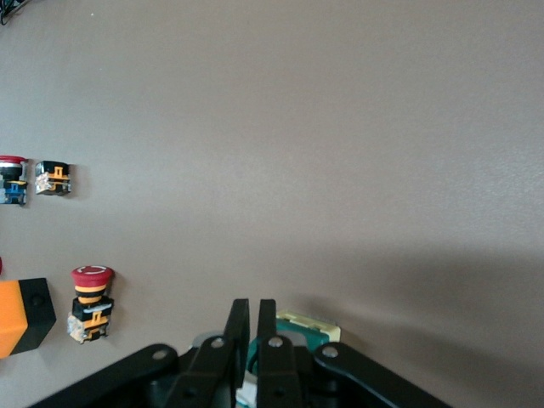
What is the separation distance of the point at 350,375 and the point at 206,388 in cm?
4.3

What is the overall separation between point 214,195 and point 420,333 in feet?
0.604

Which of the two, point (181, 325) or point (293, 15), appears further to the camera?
point (181, 325)

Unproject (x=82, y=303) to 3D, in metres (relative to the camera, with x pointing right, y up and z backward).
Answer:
(-0.201, -0.103, -0.342)

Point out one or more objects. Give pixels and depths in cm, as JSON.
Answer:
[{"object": "switch", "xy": [316, 326], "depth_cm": 20.6}]

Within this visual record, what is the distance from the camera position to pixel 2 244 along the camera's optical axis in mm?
576

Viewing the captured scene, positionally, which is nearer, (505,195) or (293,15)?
(505,195)

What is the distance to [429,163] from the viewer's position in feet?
0.610

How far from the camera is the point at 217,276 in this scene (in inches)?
10.73

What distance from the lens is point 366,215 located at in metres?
0.205

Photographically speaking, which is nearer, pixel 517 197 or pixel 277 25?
pixel 517 197

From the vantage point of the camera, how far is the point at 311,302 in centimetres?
22.2

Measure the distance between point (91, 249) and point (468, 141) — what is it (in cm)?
40.2

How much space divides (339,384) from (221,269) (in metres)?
0.181

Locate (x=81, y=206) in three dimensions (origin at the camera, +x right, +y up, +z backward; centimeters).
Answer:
(-24.6, -0.2, -41.7)

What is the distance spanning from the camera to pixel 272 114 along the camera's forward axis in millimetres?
253

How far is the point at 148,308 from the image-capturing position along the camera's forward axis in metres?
0.323

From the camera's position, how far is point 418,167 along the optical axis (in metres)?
0.189
